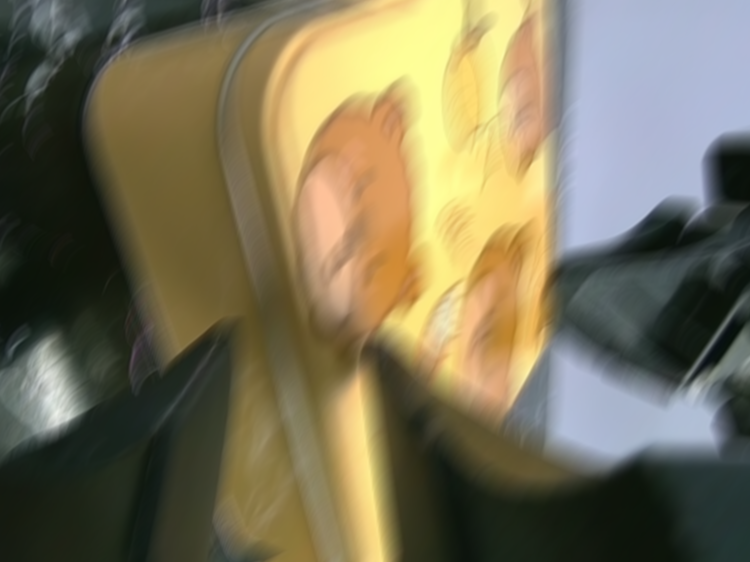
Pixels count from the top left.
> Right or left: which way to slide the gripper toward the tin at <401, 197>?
Right
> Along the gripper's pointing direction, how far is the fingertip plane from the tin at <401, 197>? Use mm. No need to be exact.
33 millimetres
